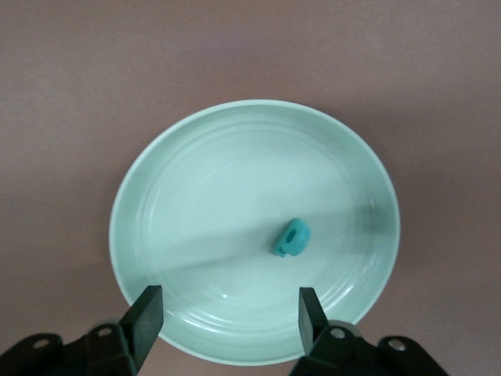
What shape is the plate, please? The plate is round.
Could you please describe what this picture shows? A pale green plate holding a small teal object with a hole in it sits on a brownish surface, with two black gripper fingers at the bottom of the view.
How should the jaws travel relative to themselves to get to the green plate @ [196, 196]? 2.9 centimeters to the left / 4.8 centimeters up / 5.9 centimeters forward
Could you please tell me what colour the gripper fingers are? The gripper fingers are black.
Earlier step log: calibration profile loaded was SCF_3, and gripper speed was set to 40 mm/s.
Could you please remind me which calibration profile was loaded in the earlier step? The calibration profile loaded was SCF_3.
